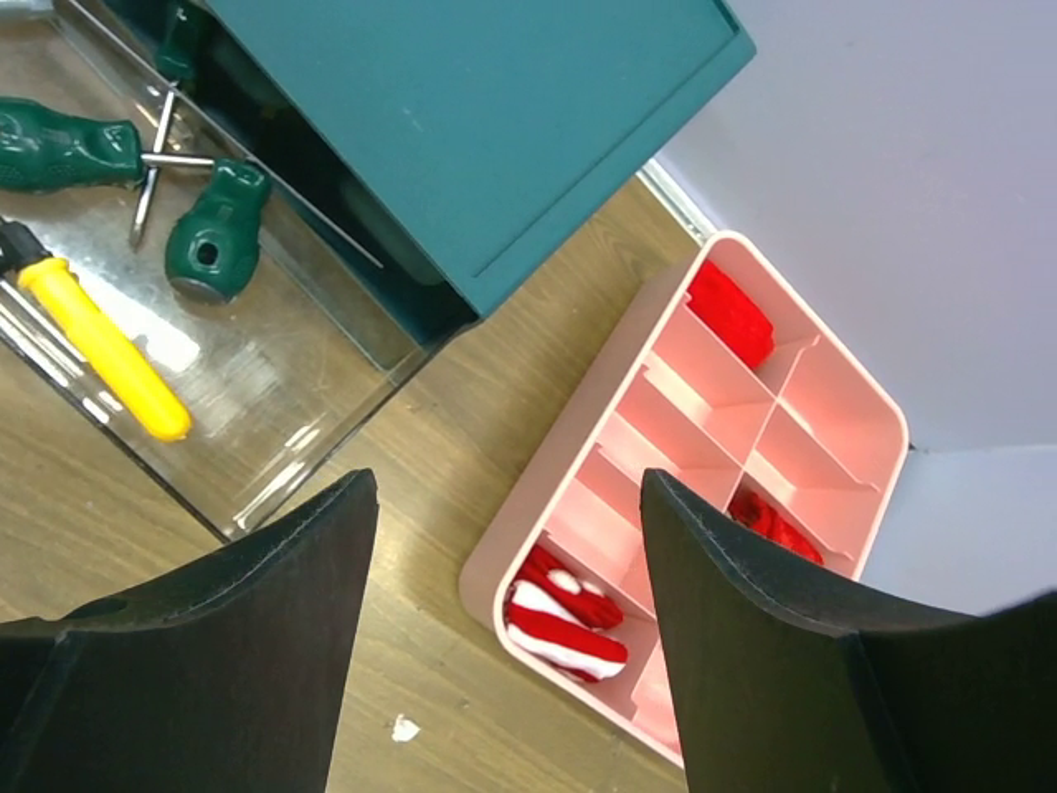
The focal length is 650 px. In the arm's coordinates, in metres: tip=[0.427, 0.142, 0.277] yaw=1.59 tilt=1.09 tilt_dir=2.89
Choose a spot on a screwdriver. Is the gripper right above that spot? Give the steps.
Screwdriver: pixel (45, 276)
Spot straight below the gripper: (317, 496)
Error right in the image ≈ -0.120 m
Error up in the image ≈ 0.082 m
Image right, in the arm's axes = (cos(yaw), sin(yaw)) = (cos(1.59), sin(1.59)) = (-0.019, 1.000)
Image up, in the arm's axes = (-sin(yaw), cos(yaw)) = (-1.000, -0.019)
Move = error right * image right + error up * image up = -0.120 * (-0.019, 1.000) + 0.082 * (-1.000, -0.019) = (-0.080, -0.122) m
Goal = tip + move = (0.427, 0.142) + (-0.080, -0.122) = (0.347, 0.020) m
Length of the move = sqrt((-0.080)^2 + (-0.122)^2) = 0.146 m
Lined up (within 0.02 m)? 0.146 >= 0.02, so no
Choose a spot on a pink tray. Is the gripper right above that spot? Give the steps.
Pink tray: pixel (801, 430)
Spot straight below the gripper: (317, 496)
Error right in the image ≈ 0.326 m
Error up in the image ≈ 0.046 m
Image right, in the arm's axes = (cos(yaw), sin(yaw)) = (cos(1.59), sin(1.59)) = (-0.019, 1.000)
Image up, in the arm's axes = (-sin(yaw), cos(yaw)) = (-1.000, -0.019)
Move = error right * image right + error up * image up = 0.326 * (-0.019, 1.000) + 0.046 * (-1.000, -0.019) = (-0.052, 0.325) m
Goal = tip + move = (0.427, 0.142) + (-0.052, 0.325) = (0.375, 0.467) m
Length of the move = sqrt((-0.052)^2 + 0.325^2) = 0.329 m
Lined up (within 0.02 m)? 0.329 >= 0.02, so no
